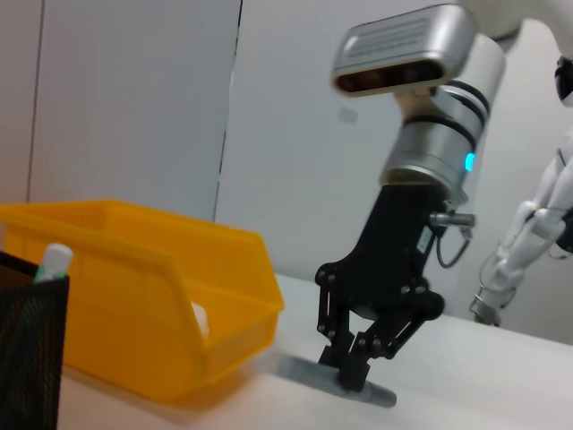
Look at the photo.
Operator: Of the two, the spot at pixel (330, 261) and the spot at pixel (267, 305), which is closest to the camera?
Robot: the spot at pixel (267, 305)
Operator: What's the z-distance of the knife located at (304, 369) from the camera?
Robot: approx. 0.519 m
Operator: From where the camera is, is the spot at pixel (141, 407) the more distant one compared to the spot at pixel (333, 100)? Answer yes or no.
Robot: no
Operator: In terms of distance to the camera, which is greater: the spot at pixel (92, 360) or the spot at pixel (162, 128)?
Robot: the spot at pixel (162, 128)
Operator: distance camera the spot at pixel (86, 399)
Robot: approx. 0.408 m
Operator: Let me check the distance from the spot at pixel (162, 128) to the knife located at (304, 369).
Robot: approx. 0.378 m
